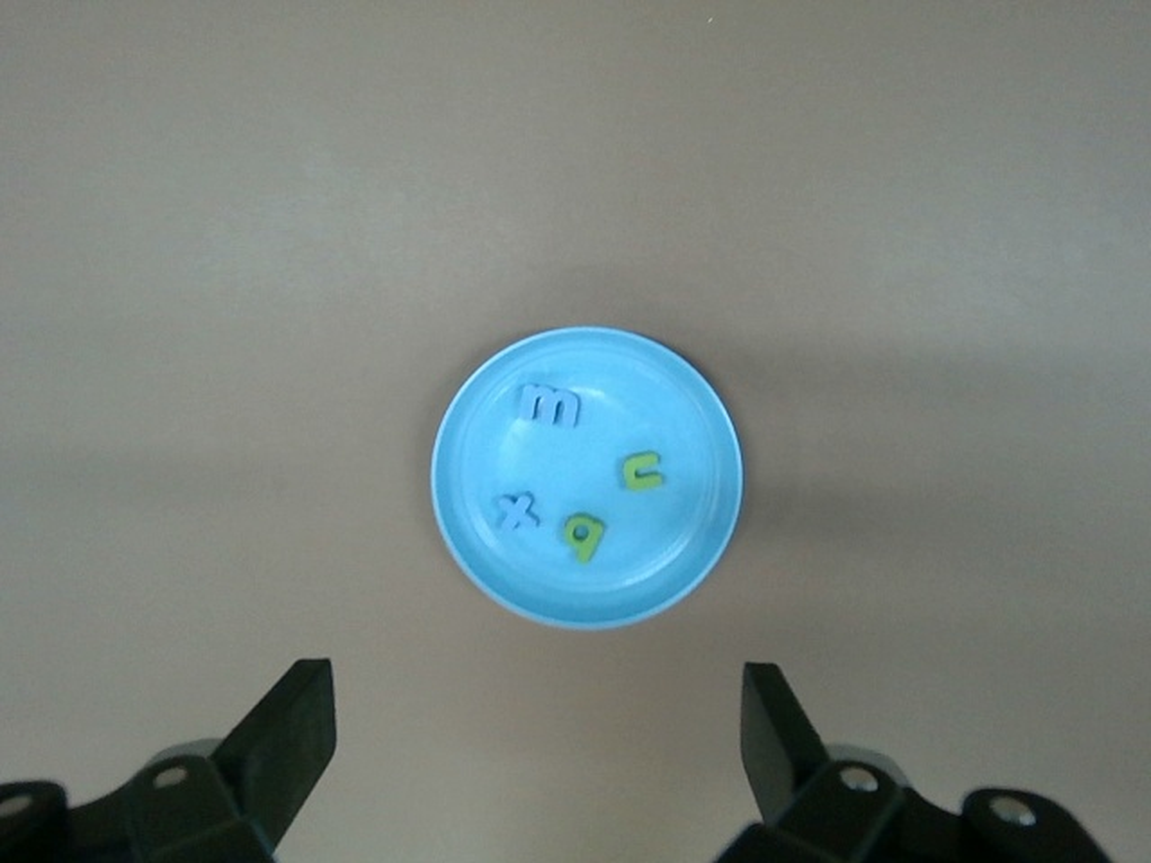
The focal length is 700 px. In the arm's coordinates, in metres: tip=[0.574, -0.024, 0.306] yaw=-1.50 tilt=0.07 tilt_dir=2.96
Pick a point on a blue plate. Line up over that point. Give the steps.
Blue plate: pixel (588, 468)
Spot straight below the gripper: (574, 459)
Gap right in the picture ≈ 0.010 m
Gap up in the picture ≈ -0.006 m
Picture right, in the arm's axes = (cos(yaw), sin(yaw)) = (cos(-1.50), sin(-1.50)) = (0.071, -0.997)
Picture up, in the arm's axes = (-sin(yaw), cos(yaw)) = (0.997, 0.071)
Move = gap right × picture right + gap up × picture up = 0.010 × (0.071, -0.997) + (-0.006) × (0.997, 0.071) = (-0.005, -0.010) m
Goal = tip + move = (0.574, -0.024) + (-0.005, -0.010) = (0.569, -0.034) m
Length of the move = √((-0.005)² + (-0.010)²) = 0.011 m
Lined up to begin with (within 0.02 m)? 0.011 < 0.02, so yes
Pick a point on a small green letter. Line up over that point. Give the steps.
Small green letter: pixel (585, 529)
Spot straight below the gripper: (574, 459)
Gap right in the picture ≈ 0.006 m
Gap up in the picture ≈ -0.049 m
Picture right, in the arm's axes = (cos(yaw), sin(yaw)) = (cos(-1.50), sin(-1.50)) = (0.071, -0.997)
Picture up, in the arm's axes = (-sin(yaw), cos(yaw)) = (0.997, 0.071)
Move = gap right × picture right + gap up × picture up = 0.006 × (0.071, -0.997) + (-0.049) × (0.997, 0.071) = (-0.048, -0.009) m
Goal = tip + move = (0.574, -0.024) + (-0.048, -0.009) = (0.526, -0.033) m
Length of the move = √((-0.048)² + (-0.009)²) = 0.049 m
Lined up to begin with (within 0.02 m)? 0.049 ≥ 0.02, so no
